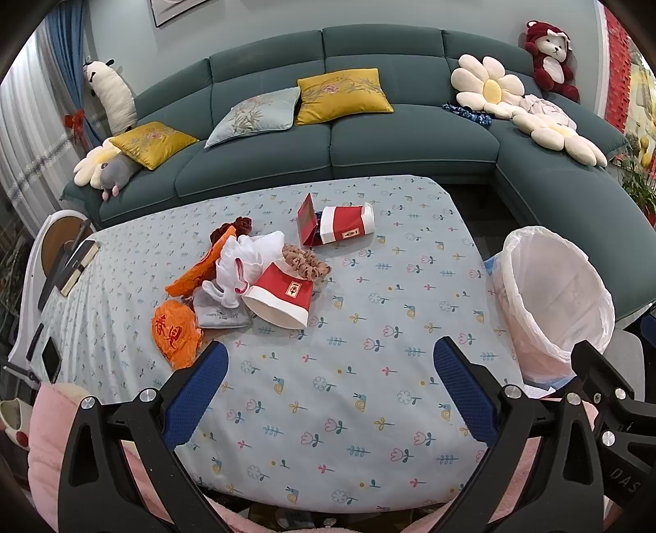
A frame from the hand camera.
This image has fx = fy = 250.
1. Is a pale blue flowered cloth visible?
Yes
2. Point to an orange bag.
column 174, row 332
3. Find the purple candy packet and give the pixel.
Not in view
4. Say whether the teal corner sofa at pixel column 369, row 140 is located less than 60 inches from the camera that shot this.
Yes
